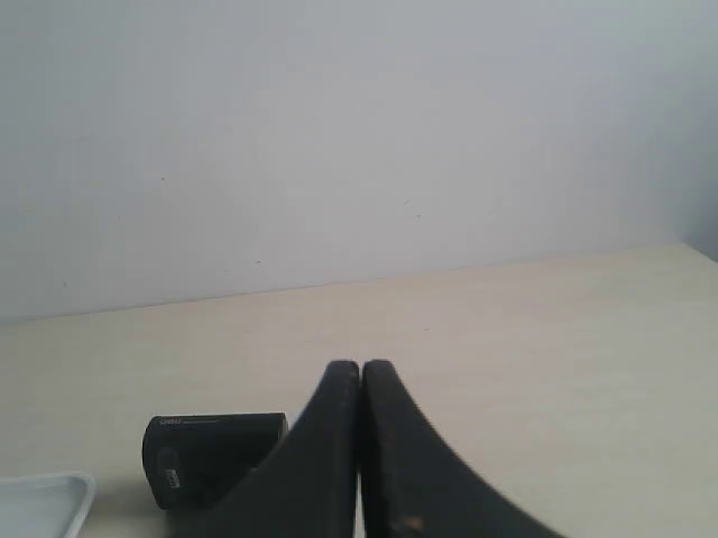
[INFO] jaws-to-white tray at pixel <43, 504> translation: Left 22.7 centimeters / down 24.8 centimeters / forward 21.7 centimeters
